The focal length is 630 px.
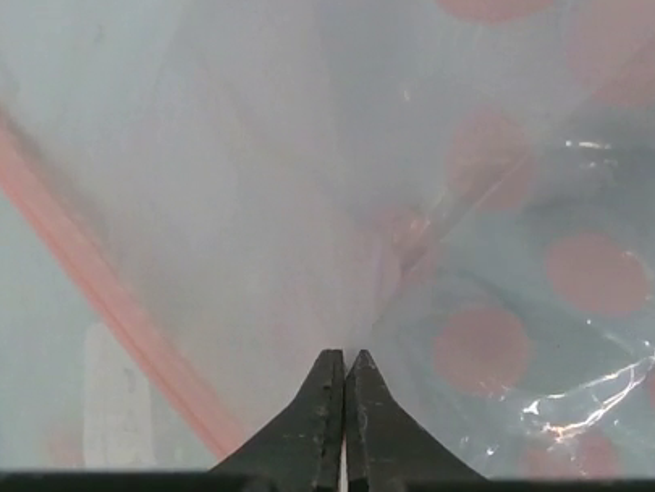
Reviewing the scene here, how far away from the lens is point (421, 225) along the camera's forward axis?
179 mm

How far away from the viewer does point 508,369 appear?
0.168m

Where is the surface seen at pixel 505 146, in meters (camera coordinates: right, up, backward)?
(0.046, 0.026, -0.166)

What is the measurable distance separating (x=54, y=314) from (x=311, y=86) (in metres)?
0.143

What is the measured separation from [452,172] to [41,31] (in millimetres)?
174

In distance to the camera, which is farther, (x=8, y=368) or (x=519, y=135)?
(x=8, y=368)

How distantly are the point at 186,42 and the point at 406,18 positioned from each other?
0.079m

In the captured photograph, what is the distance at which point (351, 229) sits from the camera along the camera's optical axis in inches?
7.48

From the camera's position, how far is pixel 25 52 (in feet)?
0.844

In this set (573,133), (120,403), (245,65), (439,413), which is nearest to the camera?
(573,133)

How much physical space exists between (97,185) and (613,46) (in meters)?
0.179

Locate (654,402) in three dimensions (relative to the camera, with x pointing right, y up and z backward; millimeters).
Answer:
(80, -38, -151)

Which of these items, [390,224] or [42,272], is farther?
[42,272]

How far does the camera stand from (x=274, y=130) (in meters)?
0.202

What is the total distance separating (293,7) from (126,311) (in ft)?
0.400

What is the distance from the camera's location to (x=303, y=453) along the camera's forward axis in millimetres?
86

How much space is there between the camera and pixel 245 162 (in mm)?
208

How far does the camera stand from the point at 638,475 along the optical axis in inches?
6.03

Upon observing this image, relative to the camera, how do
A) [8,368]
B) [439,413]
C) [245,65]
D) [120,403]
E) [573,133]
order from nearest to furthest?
[573,133]
[439,413]
[245,65]
[120,403]
[8,368]

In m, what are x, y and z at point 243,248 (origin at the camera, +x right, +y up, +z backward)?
(-0.028, 0.000, -0.210)

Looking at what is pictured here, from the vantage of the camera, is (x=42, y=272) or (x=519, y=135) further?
(x=42, y=272)

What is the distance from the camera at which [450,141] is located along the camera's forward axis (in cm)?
17.4

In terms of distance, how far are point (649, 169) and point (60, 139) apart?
0.676ft
